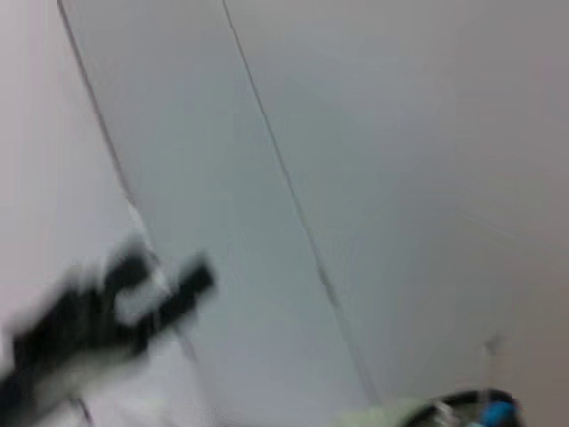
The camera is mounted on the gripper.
Query: depth of pixel (4,222)
Result: 78.7 cm
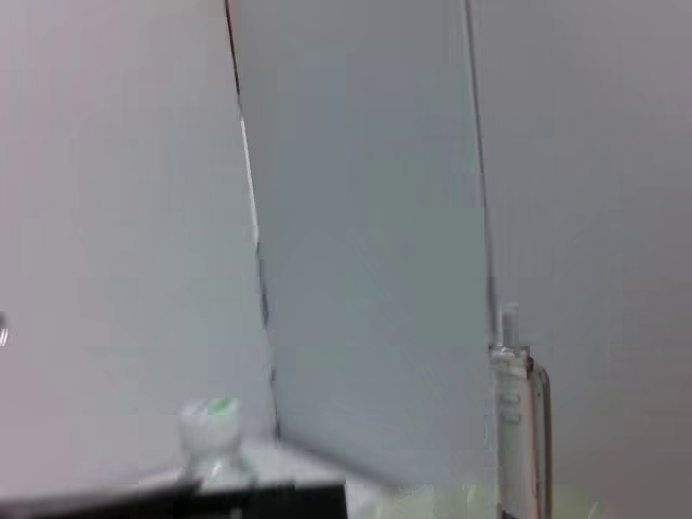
Query: depth of pixel (49,187)
Result: 69.9 cm
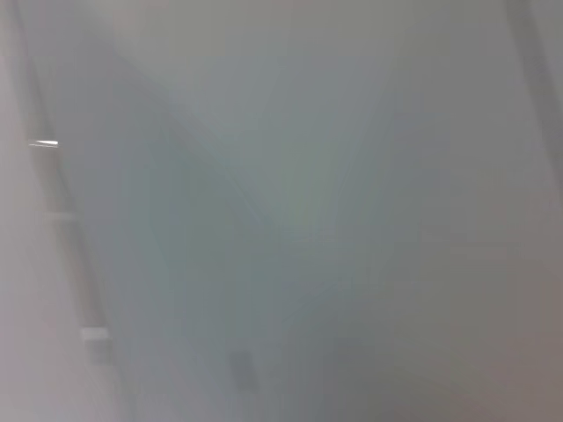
Query: depth of pixel (271,282)
Result: 58.5 cm
